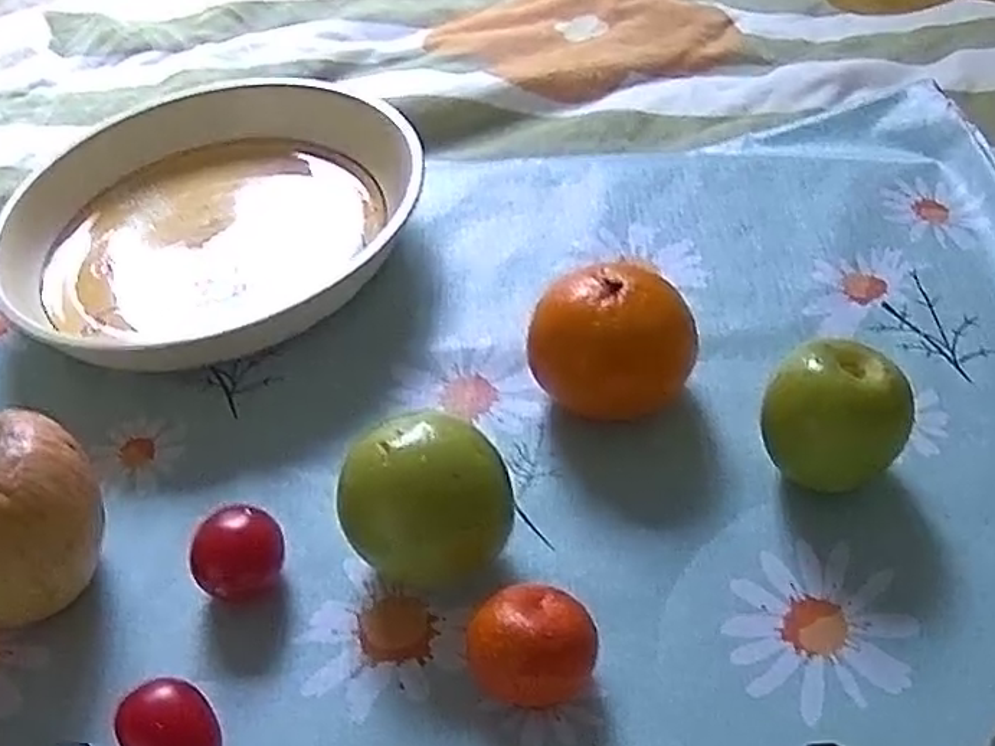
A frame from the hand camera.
[request] State whether the green apple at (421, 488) lies to the right or left of the fruit bowl at (205, 228) as seen in the image.
[reply] right
[request] With respect to the picture, does the green apple head down or up to reach the fruit bowl at (205, 228)?
[reply] up
[request] The fruit bowl at (205, 228) is staying where it is; to get the green apple there, must it go farther from the camera or closer to it?
[reply] farther
[request] Is the green apple too broad to fit between fingers with a 30mm opening? (yes/no)
[reply] yes
